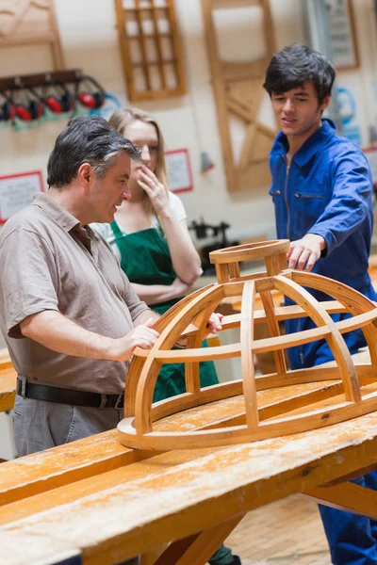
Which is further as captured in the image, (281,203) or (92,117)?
(281,203)

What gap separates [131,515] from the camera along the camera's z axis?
4.70ft

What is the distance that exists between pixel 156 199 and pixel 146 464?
1.51m

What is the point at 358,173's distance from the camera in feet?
9.48

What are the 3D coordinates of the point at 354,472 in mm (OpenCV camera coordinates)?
(388, 443, 1862)

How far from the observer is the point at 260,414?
6.97ft

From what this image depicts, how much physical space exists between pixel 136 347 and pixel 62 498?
17.9 inches

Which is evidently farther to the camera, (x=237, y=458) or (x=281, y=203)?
(x=281, y=203)

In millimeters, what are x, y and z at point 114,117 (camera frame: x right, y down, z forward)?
(-306, -684, 3305)

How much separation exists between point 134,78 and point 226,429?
561 centimetres

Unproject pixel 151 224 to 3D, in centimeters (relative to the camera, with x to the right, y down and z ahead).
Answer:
(-15, -24, 328)

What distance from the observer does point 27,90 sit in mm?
6465

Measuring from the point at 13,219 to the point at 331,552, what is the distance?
5.48 ft

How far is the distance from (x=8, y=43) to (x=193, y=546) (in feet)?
17.5

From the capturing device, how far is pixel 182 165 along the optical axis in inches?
289

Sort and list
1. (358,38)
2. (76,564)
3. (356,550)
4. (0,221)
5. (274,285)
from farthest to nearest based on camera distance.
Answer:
(358,38)
(0,221)
(356,550)
(274,285)
(76,564)

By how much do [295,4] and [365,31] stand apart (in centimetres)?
93

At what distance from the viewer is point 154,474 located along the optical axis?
5.69 feet

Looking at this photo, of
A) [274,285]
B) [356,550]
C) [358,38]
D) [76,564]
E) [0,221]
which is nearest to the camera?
[76,564]

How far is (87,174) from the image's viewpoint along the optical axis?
2.31 meters

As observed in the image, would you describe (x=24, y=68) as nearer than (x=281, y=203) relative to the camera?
No

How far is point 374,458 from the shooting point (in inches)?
70.3

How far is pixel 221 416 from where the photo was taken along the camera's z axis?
213 centimetres
